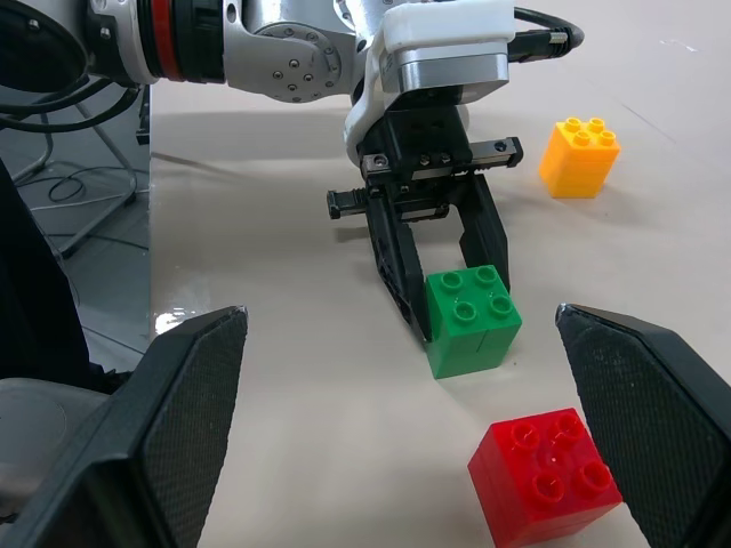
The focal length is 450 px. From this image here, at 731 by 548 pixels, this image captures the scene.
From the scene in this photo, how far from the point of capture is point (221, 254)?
0.249m

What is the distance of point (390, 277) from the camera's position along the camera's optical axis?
0.698 feet

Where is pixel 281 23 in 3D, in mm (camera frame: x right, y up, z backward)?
(-37, 120, -215)

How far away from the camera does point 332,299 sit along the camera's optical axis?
0.750ft

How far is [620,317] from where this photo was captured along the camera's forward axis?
0.280 ft

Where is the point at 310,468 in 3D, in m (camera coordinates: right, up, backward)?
(-0.019, -0.075, -0.172)

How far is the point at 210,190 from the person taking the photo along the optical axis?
28.6cm

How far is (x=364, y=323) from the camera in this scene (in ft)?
0.720

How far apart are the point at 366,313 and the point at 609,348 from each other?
0.148 metres

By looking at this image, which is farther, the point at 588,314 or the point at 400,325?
the point at 400,325

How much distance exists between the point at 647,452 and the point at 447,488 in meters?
0.113

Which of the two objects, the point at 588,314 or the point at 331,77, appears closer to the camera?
the point at 588,314

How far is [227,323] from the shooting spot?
87 millimetres

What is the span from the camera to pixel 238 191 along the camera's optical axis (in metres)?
0.287

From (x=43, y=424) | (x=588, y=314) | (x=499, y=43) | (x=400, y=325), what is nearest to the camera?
(x=588, y=314)

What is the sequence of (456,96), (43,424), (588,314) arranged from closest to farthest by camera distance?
(588,314)
(456,96)
(43,424)

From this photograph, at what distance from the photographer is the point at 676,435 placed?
0.065m

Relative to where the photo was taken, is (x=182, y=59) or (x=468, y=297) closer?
(x=468, y=297)

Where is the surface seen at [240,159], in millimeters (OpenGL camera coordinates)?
(-82, 78, -310)

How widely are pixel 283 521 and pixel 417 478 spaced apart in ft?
0.169

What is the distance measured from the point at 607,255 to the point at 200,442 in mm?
257

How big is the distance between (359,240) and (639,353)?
194 mm

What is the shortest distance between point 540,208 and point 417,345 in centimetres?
13.9
